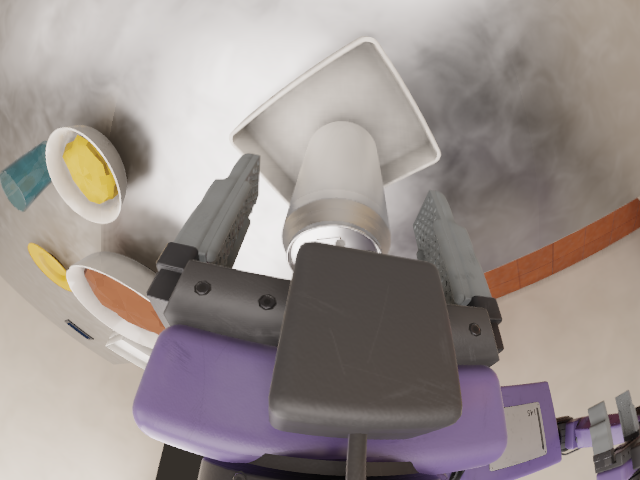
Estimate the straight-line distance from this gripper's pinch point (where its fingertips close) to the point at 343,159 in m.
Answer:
0.043

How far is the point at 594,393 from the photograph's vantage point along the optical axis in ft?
3.064

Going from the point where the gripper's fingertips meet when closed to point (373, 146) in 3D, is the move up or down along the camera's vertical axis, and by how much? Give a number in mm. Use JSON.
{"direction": "up", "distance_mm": 56}

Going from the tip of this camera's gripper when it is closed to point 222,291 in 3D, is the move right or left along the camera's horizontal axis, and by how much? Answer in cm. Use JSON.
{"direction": "left", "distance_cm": 3.8}

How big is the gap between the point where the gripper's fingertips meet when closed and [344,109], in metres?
0.139

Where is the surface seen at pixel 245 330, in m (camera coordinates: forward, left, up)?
(0.063, 0.018, -0.022)

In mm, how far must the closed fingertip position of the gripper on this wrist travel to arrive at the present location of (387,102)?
145

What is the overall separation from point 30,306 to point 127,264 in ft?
6.907

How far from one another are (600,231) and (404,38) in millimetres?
2259

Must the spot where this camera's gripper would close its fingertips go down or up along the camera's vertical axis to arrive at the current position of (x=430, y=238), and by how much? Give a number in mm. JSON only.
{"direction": "down", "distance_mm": 27}

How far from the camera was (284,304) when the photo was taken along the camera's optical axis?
7.0cm

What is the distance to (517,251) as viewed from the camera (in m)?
0.358

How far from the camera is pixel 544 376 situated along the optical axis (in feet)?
4.144

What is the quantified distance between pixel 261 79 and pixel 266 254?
0.250m

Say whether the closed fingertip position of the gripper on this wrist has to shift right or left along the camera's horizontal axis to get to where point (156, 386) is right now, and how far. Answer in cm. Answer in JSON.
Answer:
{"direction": "left", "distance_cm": 4.8}

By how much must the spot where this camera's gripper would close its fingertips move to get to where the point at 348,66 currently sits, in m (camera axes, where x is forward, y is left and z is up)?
(0.066, -0.013, 0.131)

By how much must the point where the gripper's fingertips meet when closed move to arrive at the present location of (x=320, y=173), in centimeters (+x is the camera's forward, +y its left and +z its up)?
(2.2, 1.2, 1.5)

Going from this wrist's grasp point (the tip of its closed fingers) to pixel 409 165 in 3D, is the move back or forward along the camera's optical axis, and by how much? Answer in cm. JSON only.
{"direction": "forward", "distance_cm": 10.0}

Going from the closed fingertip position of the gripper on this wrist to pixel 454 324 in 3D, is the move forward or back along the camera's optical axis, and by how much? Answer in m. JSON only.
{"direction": "back", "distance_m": 0.083}

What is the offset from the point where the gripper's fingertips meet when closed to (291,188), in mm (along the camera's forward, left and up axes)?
(147, 44, 29)
